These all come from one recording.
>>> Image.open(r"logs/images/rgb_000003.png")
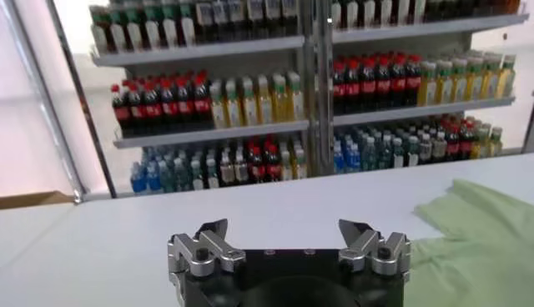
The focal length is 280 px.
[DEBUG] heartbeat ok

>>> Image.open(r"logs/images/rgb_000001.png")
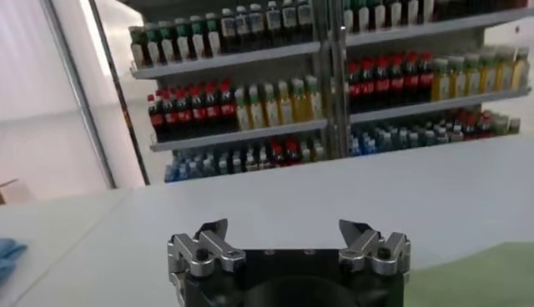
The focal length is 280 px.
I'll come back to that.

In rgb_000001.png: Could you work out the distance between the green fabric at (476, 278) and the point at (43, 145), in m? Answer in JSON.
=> {"estimate_m": 2.521}
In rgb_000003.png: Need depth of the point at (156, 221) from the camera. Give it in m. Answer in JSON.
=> {"estimate_m": 0.478}
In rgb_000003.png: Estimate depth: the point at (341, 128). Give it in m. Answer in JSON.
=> {"estimate_m": 1.501}
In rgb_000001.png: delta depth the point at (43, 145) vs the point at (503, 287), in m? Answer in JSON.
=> {"estimate_m": 1.691}
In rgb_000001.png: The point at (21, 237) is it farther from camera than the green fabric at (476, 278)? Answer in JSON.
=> {"estimate": true}
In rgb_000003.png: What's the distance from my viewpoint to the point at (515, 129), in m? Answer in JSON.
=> {"estimate_m": 2.014}
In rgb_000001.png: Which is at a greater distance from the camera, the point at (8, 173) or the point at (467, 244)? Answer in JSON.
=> {"estimate": "point at (8, 173)"}
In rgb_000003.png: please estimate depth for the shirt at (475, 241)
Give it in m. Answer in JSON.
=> {"estimate_m": 0.375}
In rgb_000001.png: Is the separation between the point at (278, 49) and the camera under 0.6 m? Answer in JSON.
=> {"estimate": false}
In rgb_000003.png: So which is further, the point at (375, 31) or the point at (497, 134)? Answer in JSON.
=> {"estimate": "point at (497, 134)"}
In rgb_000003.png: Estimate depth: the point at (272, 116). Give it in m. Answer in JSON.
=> {"estimate_m": 1.252}
